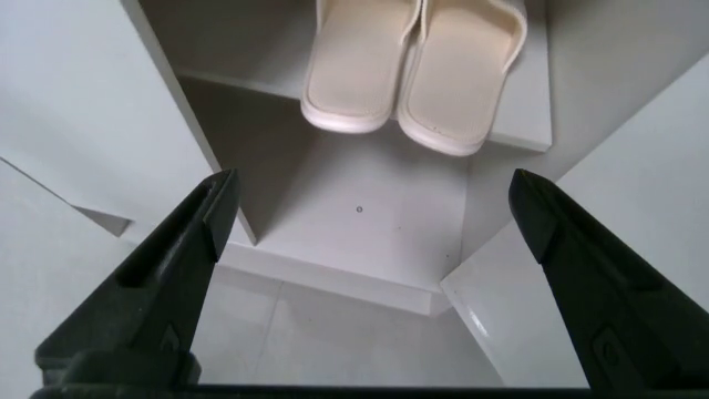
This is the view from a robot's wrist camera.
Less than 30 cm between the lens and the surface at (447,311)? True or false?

false

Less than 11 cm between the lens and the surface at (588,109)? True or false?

false

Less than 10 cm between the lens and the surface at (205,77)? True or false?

false

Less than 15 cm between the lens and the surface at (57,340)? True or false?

true

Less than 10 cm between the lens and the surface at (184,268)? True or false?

true

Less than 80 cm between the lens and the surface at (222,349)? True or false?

true

